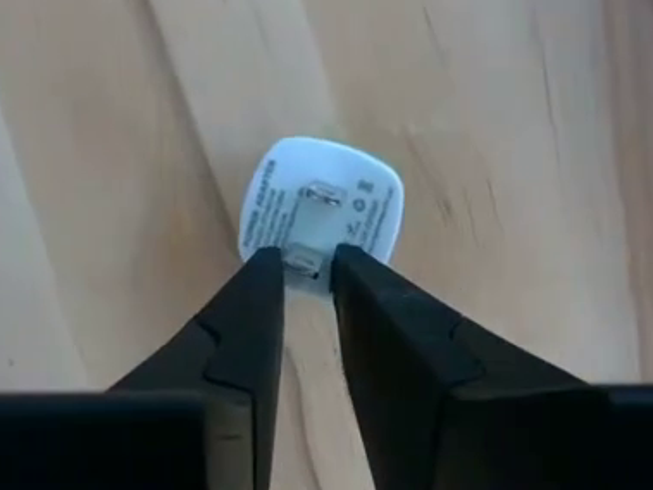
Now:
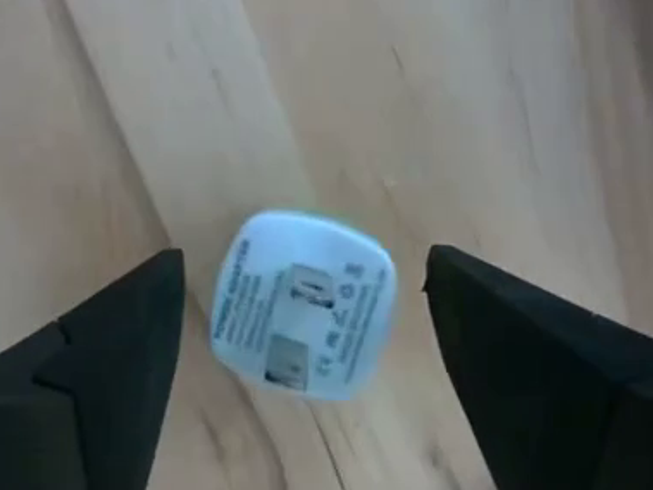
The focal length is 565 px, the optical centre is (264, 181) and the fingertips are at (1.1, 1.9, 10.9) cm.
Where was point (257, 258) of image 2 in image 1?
[282, 176]
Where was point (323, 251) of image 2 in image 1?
[340, 170]
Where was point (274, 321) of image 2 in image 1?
[295, 231]
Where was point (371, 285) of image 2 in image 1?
[380, 201]
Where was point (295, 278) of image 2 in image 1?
[314, 192]
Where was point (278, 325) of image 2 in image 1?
[298, 234]
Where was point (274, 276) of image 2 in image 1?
[297, 191]
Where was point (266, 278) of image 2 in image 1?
[289, 193]
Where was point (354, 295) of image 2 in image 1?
[365, 209]
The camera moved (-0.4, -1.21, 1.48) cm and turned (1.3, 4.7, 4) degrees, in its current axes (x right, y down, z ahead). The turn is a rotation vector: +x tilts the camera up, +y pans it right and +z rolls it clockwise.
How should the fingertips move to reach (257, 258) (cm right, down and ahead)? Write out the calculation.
Same point in image 1: (282, 176)
Lens distortion: small
With the camera's turn undone = (282, 176) rotated by (-1.3, -4.7, -4) degrees = (236, 189)
Disparity in y = 189 - 258 = -69 px
Pixels from centre = 189 - 181 = 8 px
Depth = (focal length · move down - pixels from centre · move ahead) / disparity = (565 · (-1.21) - 8 · 1.48) / (-69) = (-683.65 - 11.84) / (-69) = -695.49 / (-69) = 10.1 cm
Right of the camera = (x - centre x) · depth / focal length = (257 - 264) · 10.1 / 565 = -0.1 cm
Down from the camera = (y - centre y) · depth / focal length = (258 - 181) · 10.1 / 565 = 1.4 cm
Offset = (right, down, depth) - fingertips = (-0.1, 1.4, 10.1) - (1.1, 1.9, 10.9) = (-1.2, -0.5, -0.8) cm
Between the fingers? yes
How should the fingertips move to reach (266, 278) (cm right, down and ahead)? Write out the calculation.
Same point in image 1: (289, 193)
Lens distortion: small
With the camera's turn undone = (289, 193) rotated by (-1.3, -4.7, -4) degrees = (244, 206)
Disparity in y = 206 - 278 = -72 px
Pixels from centre = 206 - 181 = 25 px
Depth = (focal length · move down - pixels from centre · move ahead) / disparity = (565 · (-1.21) - 25 · 1.48) / (-72) = (-683.65 - 37) / (-72) = -720.65 / (-72) = 10.0 cm
Right of the camera = (x - centre x) · depth / focal length = (266 - 264) · 10.0 / 565 = 0.0 cm
Down from the camera = (y - centre y) · depth / focal length = (278 - 181) · 10.0 / 565 = 1.7 cm
Offset = (right, down, depth) - fingertips = (0.0, 1.7, 10.0) - (1.1, 1.9, 10.9) = (-1.1, -0.2, -0.9) cm
Between the fingers? yes
